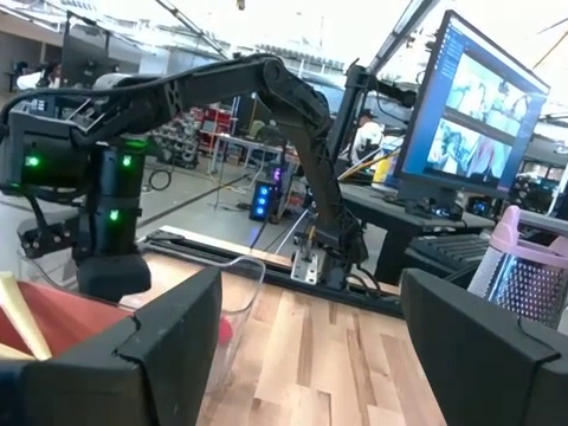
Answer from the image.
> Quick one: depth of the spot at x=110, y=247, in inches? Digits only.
15.8
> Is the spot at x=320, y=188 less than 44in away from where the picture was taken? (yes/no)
yes
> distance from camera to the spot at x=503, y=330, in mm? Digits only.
69
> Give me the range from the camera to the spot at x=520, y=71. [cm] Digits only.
116.9
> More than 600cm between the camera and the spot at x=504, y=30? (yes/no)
no
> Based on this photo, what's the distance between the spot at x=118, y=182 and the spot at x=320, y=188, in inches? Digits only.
13.6
